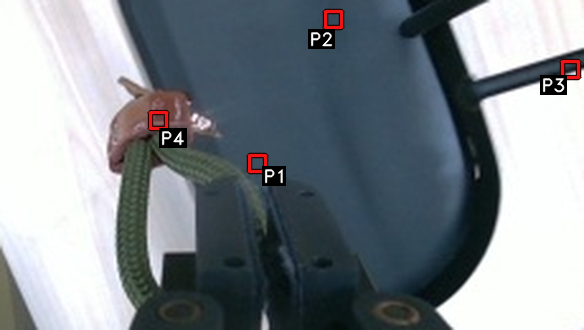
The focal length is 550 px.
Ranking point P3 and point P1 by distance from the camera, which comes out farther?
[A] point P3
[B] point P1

[B] point P1

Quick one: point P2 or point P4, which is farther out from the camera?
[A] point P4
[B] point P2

[B] point P2

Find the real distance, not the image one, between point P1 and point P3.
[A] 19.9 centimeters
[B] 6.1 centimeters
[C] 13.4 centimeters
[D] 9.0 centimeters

[A] 19.9 centimeters

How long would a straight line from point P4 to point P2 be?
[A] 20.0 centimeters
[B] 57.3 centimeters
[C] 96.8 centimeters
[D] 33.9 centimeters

[A] 20.0 centimeters

